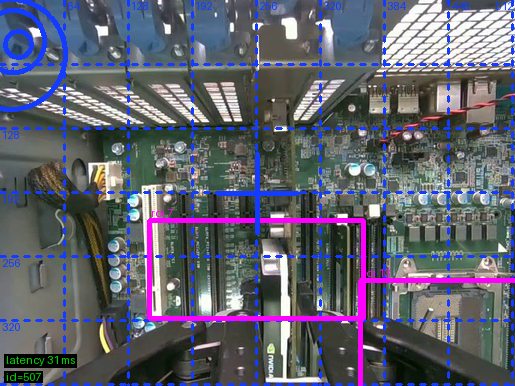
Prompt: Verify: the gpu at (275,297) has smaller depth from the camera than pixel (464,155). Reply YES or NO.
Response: YES

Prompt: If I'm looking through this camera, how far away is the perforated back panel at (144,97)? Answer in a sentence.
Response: The range from the camera to the perforated back panel at (144,97) is 130 millimeters.

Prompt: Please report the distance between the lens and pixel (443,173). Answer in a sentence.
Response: The camera sees pixel (443,173) at a depth of 211 millimeters.

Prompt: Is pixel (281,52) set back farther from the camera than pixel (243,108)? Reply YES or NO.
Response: NO

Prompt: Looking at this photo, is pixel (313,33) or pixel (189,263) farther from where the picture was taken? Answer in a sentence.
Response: Of pixel (313,33) and pixel (189,263), the one sitting further away is pixel (189,263).

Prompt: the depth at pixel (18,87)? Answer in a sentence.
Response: By my estimate, pixel (18,87) is 113 millimeters from the camera.

